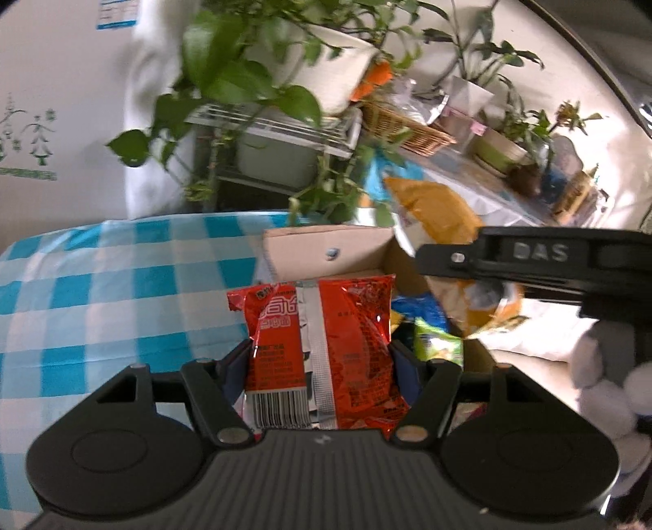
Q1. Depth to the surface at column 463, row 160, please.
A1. The z-distance from the camera to the surface at column 463, row 160 is 651 mm.

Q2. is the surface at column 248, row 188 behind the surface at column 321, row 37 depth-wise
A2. Yep.

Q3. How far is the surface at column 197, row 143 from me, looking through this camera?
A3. The z-distance from the camera to the surface at column 197, row 143 is 579 mm.

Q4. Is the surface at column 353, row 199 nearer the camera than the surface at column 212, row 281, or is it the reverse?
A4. Checking the surface at column 353, row 199 against the surface at column 212, row 281, the one with less depth is the surface at column 212, row 281.

